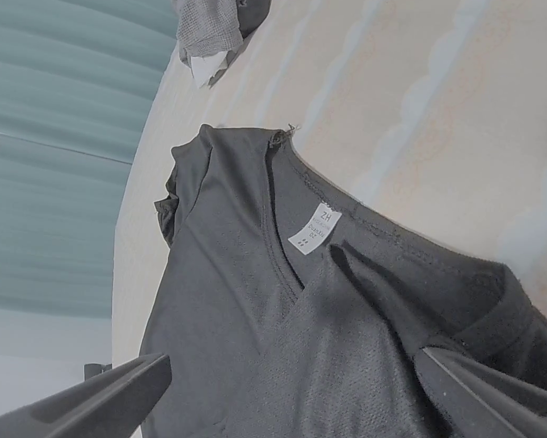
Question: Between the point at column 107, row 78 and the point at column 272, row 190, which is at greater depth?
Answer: point at column 107, row 78

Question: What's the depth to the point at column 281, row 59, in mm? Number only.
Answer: 238

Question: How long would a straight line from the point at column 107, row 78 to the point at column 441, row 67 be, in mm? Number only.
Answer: 1656

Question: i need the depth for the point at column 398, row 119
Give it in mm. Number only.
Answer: 128

